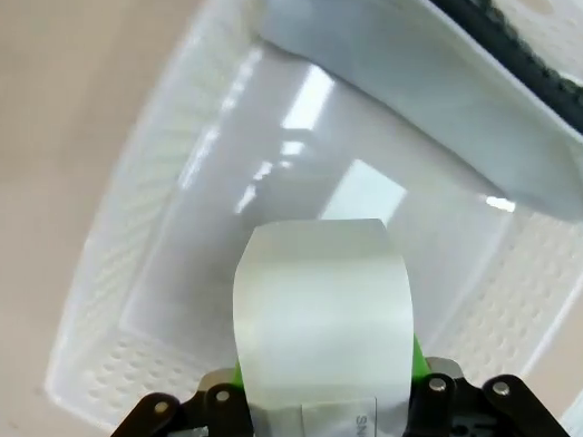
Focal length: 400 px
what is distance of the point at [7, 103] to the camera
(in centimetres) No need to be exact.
~20 centimetres
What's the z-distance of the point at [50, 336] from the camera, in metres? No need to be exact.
~0.23 metres
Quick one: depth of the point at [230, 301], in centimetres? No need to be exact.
~24 centimetres
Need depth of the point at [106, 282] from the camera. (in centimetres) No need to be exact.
~23 centimetres
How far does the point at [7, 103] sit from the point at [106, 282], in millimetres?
~132 millimetres
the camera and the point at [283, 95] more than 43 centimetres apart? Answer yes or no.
No
